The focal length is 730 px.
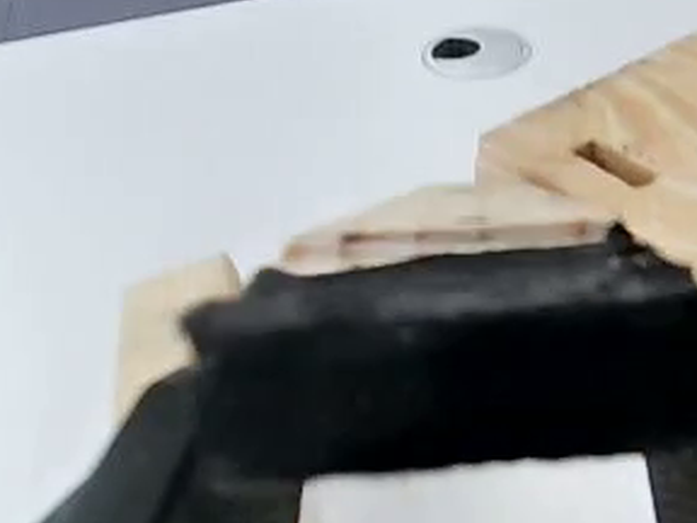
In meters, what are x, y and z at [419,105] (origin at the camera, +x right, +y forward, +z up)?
(0.040, 0.404, 0.085)

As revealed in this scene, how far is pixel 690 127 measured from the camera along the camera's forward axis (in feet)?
1.10

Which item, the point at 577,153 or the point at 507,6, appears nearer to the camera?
the point at 577,153

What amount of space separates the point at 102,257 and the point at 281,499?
275 mm

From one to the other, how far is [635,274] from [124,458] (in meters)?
0.05

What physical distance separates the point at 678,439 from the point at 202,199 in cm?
31.8

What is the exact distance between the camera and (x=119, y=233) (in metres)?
0.35

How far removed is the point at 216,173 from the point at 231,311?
0.32 metres

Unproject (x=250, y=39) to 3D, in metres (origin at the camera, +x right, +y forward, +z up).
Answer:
(-0.061, 0.488, 0.141)

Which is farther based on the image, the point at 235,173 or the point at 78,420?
the point at 235,173

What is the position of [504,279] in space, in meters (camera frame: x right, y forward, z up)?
(0.014, 0.066, -0.002)

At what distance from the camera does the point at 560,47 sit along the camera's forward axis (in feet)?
1.42

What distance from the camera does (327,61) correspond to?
0.46 metres

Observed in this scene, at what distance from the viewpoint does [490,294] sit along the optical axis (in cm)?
6.4

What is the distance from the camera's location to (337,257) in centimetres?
8.0

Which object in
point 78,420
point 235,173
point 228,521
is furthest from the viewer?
point 235,173

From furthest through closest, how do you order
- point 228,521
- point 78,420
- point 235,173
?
point 235,173
point 78,420
point 228,521

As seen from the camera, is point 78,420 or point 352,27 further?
point 352,27

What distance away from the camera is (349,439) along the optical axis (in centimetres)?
6.6

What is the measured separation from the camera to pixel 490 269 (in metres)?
0.07

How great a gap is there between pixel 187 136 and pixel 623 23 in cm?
27.2

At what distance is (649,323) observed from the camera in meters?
0.06
